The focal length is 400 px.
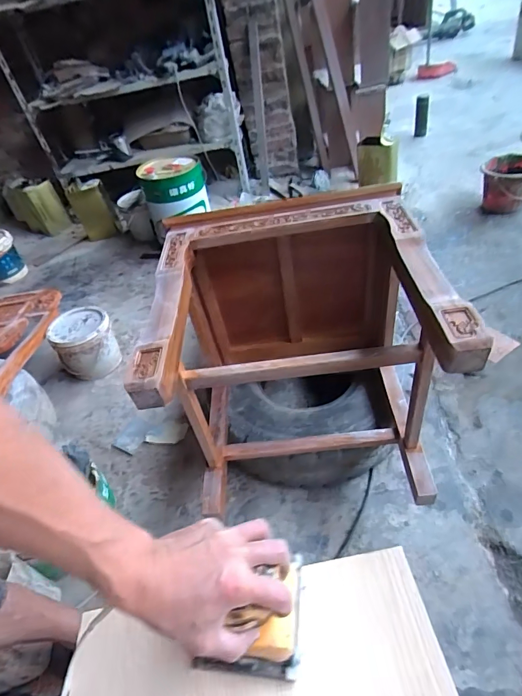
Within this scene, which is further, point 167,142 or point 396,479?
point 167,142

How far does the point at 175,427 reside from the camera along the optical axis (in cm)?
110.2

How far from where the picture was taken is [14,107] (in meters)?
2.03

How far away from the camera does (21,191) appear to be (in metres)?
2.00

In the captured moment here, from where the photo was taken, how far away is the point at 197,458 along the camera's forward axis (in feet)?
3.32

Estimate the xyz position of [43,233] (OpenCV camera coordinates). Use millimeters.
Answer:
(-1190, -629, 2200)

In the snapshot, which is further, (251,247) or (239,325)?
(239,325)

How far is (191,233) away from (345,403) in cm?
49.3

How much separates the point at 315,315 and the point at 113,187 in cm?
158.0

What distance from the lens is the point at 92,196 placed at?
6.366 feet

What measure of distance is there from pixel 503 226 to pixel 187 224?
1278 mm

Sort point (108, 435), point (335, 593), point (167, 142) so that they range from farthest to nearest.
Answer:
1. point (167, 142)
2. point (108, 435)
3. point (335, 593)

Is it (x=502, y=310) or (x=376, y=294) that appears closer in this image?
(x=376, y=294)

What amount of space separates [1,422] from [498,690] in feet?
2.73

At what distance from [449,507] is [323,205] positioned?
26.62 inches

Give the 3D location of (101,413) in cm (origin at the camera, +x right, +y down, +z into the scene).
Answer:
(-48.0, 19.7, 120.9)

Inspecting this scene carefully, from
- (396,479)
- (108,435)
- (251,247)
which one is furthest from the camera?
(108,435)

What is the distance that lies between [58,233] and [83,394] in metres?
1.27

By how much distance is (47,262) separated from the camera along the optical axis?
6.246ft

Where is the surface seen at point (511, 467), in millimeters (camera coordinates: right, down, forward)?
(566, 269, 906)

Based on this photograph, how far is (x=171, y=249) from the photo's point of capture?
2.300 feet

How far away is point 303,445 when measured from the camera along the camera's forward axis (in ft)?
2.67

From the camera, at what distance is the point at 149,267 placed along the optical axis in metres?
1.73
